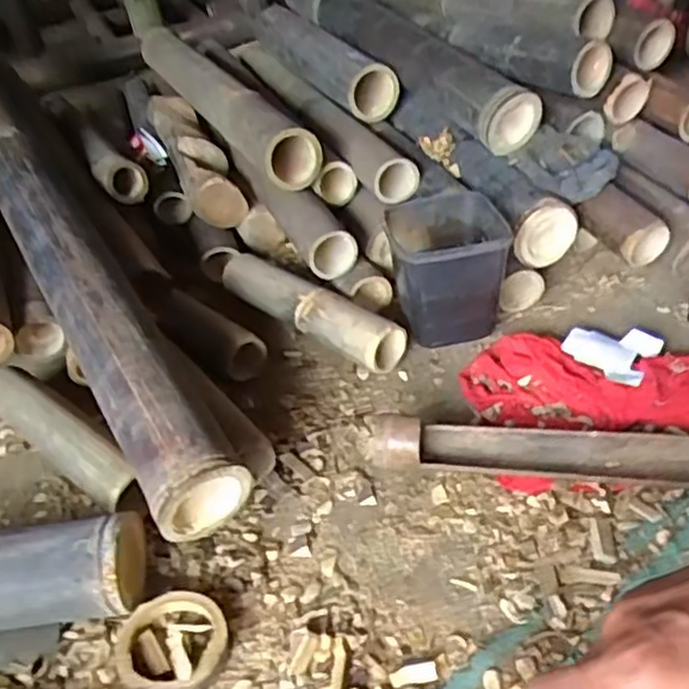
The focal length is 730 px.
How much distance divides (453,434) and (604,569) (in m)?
0.159

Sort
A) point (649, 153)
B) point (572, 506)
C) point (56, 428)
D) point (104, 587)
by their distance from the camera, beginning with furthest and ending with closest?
point (649, 153), point (56, 428), point (572, 506), point (104, 587)

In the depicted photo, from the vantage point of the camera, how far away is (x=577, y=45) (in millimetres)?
813

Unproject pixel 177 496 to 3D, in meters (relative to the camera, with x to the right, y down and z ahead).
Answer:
(-0.118, 0.107, 0.518)

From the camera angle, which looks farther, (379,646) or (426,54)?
(426,54)

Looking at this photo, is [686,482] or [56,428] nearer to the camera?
[686,482]

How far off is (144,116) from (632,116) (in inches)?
26.50

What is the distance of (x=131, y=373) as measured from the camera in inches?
23.07

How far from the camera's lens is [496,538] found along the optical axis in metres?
0.586

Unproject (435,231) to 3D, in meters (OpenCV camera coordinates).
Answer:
(0.097, -0.120, 0.780)

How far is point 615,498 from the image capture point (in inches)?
23.42

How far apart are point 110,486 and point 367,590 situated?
0.227m

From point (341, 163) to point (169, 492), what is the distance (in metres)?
0.475

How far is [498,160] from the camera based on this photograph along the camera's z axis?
0.826 m

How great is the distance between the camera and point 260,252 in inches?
36.65

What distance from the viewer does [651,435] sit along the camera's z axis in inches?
23.83

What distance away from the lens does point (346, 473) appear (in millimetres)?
651

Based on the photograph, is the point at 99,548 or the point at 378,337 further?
the point at 378,337

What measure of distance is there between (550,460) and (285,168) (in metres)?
0.425

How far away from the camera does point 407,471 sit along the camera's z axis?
25.17 inches

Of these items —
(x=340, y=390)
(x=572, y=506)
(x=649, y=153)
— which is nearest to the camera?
(x=572, y=506)

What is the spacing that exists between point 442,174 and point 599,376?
0.946 feet

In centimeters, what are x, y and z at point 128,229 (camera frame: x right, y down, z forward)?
(-24.1, -12.8, 81.6)
